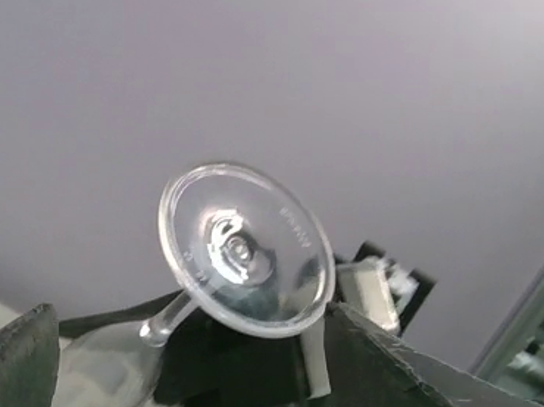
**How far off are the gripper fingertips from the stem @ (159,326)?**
~16.2 centimetres

